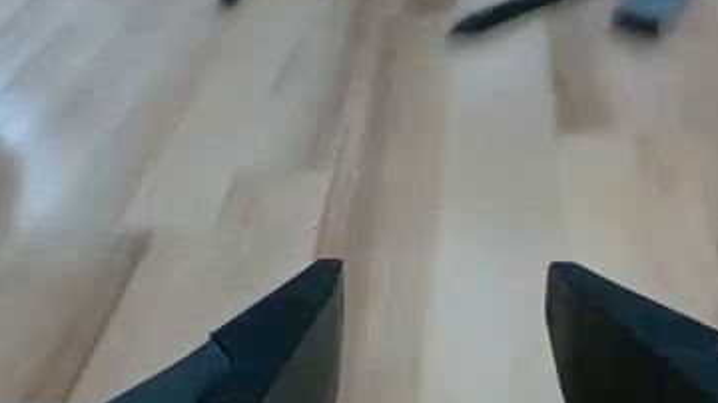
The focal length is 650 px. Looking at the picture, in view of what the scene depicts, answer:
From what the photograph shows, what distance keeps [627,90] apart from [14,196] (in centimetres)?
27.4

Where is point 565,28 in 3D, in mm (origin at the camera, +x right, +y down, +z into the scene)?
(102, -85, 310)

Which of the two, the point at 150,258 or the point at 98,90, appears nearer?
the point at 150,258

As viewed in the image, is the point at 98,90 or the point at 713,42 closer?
the point at 713,42

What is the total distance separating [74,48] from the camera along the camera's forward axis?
15.63 inches

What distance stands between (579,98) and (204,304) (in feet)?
0.56

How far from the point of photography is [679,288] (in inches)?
7.62

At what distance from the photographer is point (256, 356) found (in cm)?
7.2

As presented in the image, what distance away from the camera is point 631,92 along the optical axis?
265 mm

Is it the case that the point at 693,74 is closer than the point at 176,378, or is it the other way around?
the point at 176,378

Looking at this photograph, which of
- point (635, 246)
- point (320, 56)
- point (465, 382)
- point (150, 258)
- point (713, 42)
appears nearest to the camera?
point (465, 382)

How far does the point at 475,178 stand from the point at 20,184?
0.683 feet

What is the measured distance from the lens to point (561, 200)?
0.23 metres

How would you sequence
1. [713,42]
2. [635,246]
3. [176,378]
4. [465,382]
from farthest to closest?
1. [713,42]
2. [635,246]
3. [465,382]
4. [176,378]

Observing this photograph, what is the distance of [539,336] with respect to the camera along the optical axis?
0.19 m

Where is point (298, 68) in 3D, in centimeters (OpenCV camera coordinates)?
(-3.1, -6.8, 33.0)

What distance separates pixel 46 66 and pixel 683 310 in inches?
14.20

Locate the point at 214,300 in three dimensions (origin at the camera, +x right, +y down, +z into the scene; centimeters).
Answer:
(-5.0, 3.4, 22.8)

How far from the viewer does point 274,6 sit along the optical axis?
38.7cm

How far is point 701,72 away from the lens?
26.6 cm

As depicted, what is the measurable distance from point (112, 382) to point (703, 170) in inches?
8.45

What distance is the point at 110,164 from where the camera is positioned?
301mm

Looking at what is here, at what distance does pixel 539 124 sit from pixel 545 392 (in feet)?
0.39
